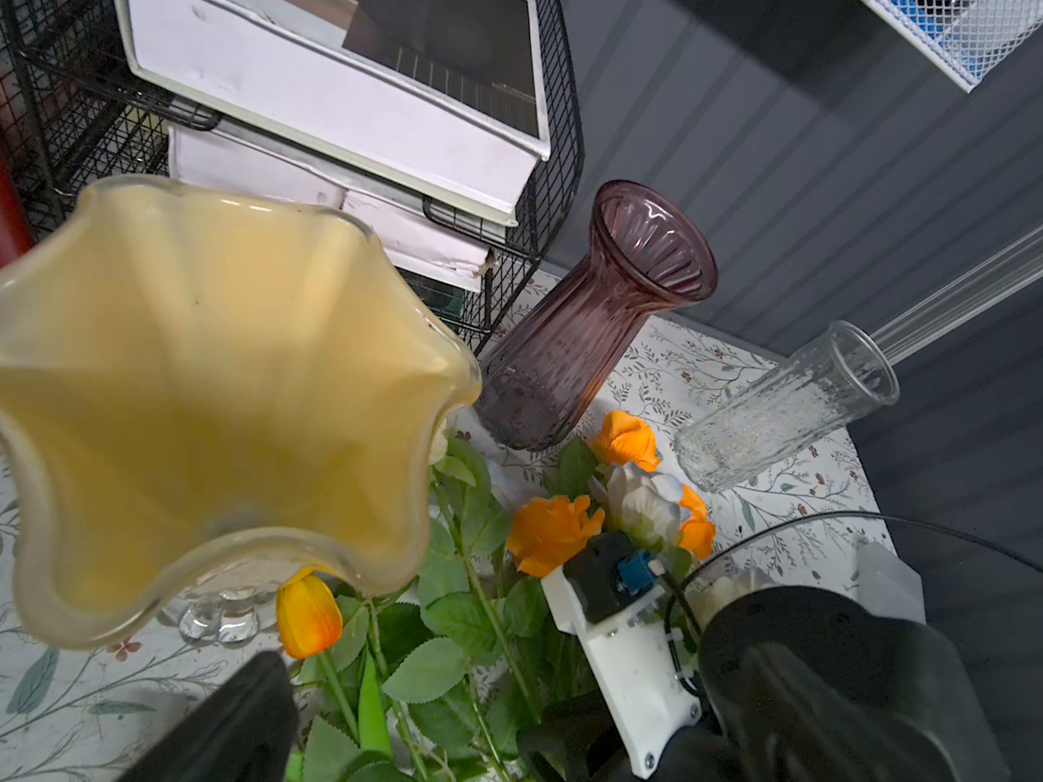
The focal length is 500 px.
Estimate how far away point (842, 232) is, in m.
0.610
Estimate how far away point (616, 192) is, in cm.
33.3
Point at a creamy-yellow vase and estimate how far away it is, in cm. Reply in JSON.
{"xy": [172, 409], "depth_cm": 20.6}
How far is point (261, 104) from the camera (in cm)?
21.3
